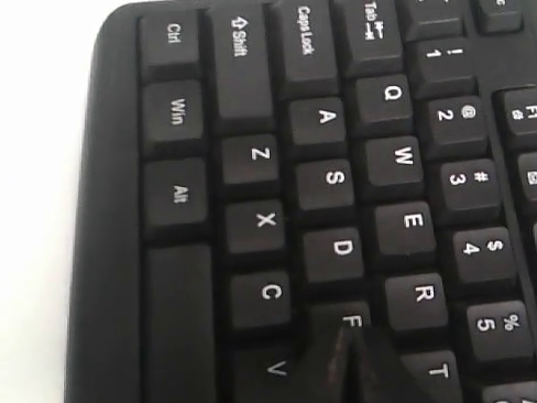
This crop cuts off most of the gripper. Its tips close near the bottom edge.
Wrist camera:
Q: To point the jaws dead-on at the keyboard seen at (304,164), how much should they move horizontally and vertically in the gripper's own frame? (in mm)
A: left: 12 millimeters, up: 42 millimeters
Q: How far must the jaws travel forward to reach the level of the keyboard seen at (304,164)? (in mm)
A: 43 millimeters
